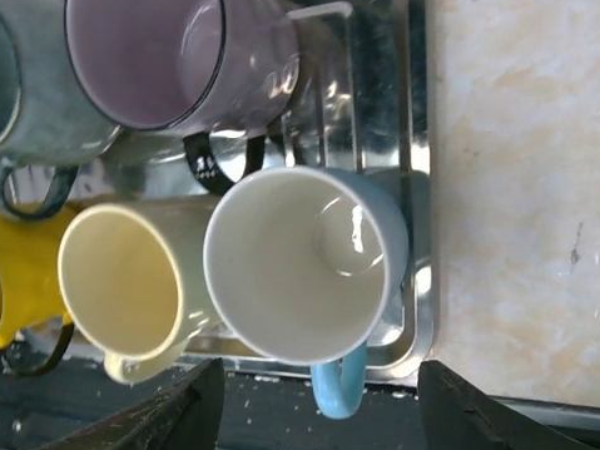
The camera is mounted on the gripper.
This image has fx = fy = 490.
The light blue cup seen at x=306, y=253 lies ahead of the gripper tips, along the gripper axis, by 12.2 cm.
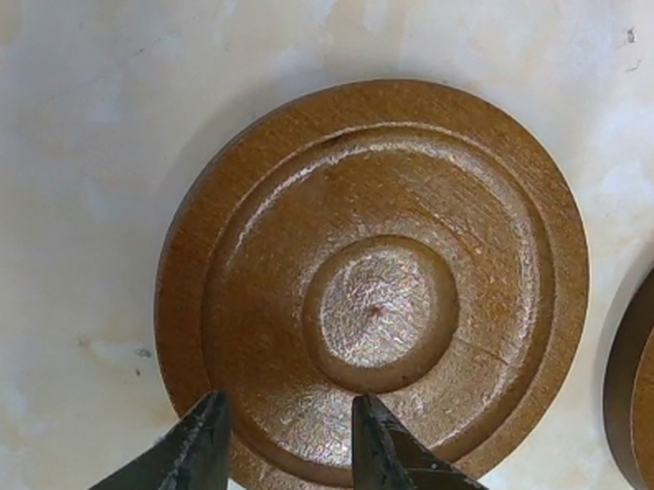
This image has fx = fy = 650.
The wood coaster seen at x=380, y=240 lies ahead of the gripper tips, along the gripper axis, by 3.4 cm.
